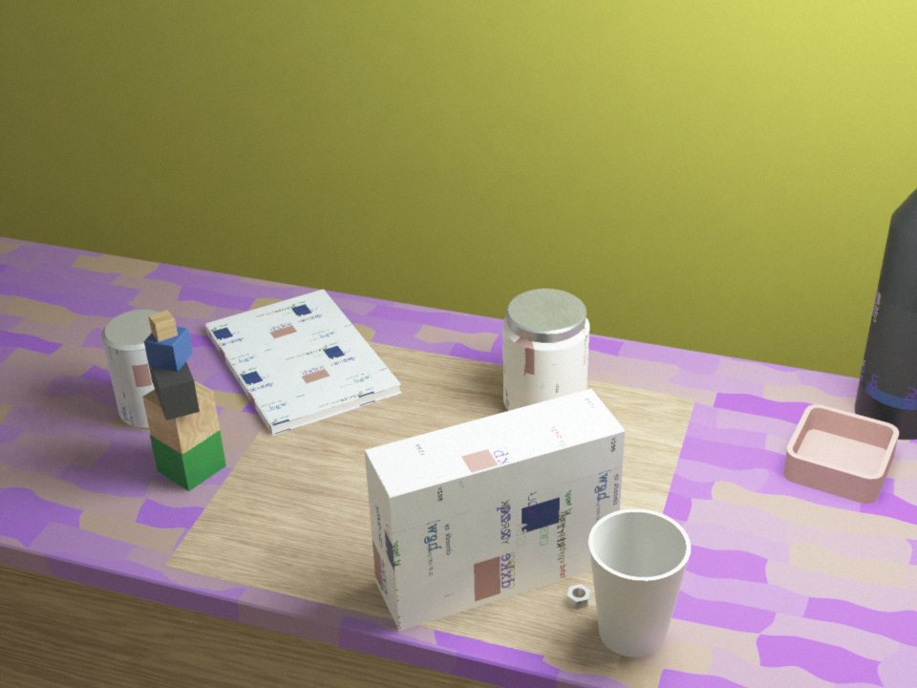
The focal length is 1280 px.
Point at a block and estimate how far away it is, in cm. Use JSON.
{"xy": [175, 391], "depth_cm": 121.6}
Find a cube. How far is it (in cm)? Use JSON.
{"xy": [183, 426], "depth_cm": 125.2}
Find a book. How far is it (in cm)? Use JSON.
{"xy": [301, 361], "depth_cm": 145.0}
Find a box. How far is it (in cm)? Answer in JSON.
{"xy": [491, 505], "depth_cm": 109.3}
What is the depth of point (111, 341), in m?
1.322
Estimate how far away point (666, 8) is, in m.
1.506
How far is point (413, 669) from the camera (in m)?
1.927
